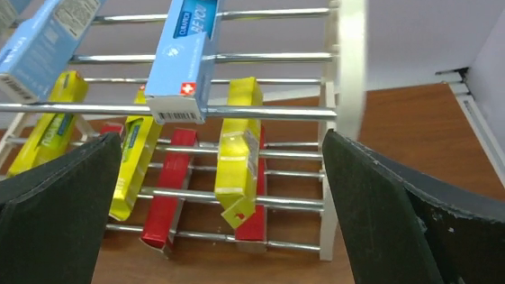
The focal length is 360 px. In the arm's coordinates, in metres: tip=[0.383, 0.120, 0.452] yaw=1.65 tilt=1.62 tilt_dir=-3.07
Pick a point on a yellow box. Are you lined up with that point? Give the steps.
Yellow box: pixel (238, 160)
Spot straight below the gripper: below the image
Gap right in the image ≈ -0.019 m
Gap up in the image ≈ 0.113 m
Image right, in the arm's axes = (cos(yaw), sin(yaw)) = (cos(1.65), sin(1.65)) = (-0.079, 0.997)
Image up, in the arm's axes = (-sin(yaw), cos(yaw)) = (-0.997, -0.079)
Move = gap right · image right + gap up · image up = -0.019 · (-0.079, 0.997) + 0.113 · (-0.997, -0.079) = (-0.111, -0.028) m
Goal = tip + move = (0.383, 0.120) + (-0.111, -0.028) = (0.272, 0.092) m
Distance to move = √((-0.111)² + (-0.028)²) = 0.114 m
Lined up (within 0.02 m)? 0.114 ≥ 0.02, so no
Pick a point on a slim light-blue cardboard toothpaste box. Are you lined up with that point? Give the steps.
Slim light-blue cardboard toothpaste box: pixel (28, 66)
Spot straight below the gripper: below the image
Gap right in the image ≈ -0.166 m
Gap up in the image ≈ 0.121 m
Image right, in the arm's axes = (cos(yaw), sin(yaw)) = (cos(1.65), sin(1.65)) = (-0.079, 0.997)
Image up, in the arm's axes = (-sin(yaw), cos(yaw)) = (-0.997, -0.079)
Move = gap right · image right + gap up · image up = -0.166 · (-0.079, 0.997) + 0.121 · (-0.997, -0.079) = (-0.108, -0.175) m
Goal = tip + move = (0.383, 0.120) + (-0.108, -0.175) = (0.275, -0.055) m
Distance to move = √((-0.108)² + (-0.175)²) = 0.206 m
Lined up (within 0.02 m)? 0.206 ≥ 0.02, so no
